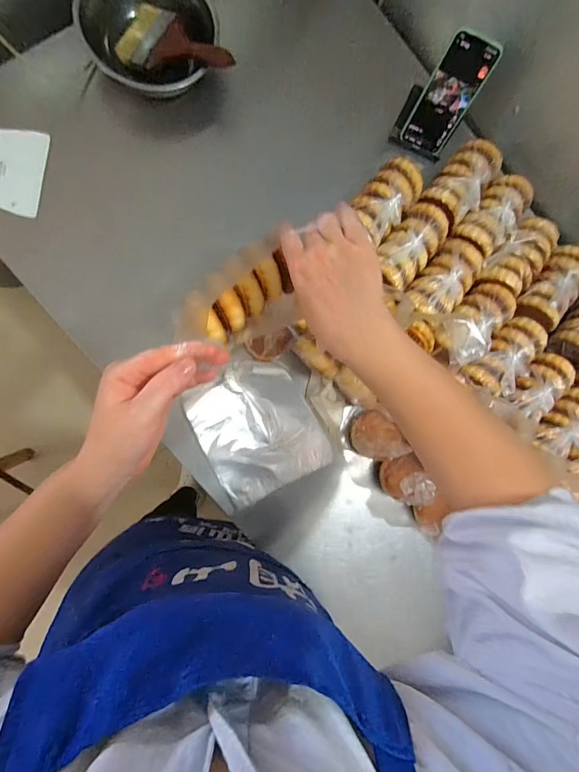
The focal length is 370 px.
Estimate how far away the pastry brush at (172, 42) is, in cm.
55.6
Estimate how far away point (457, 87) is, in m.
0.596
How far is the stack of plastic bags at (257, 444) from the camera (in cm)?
58.9
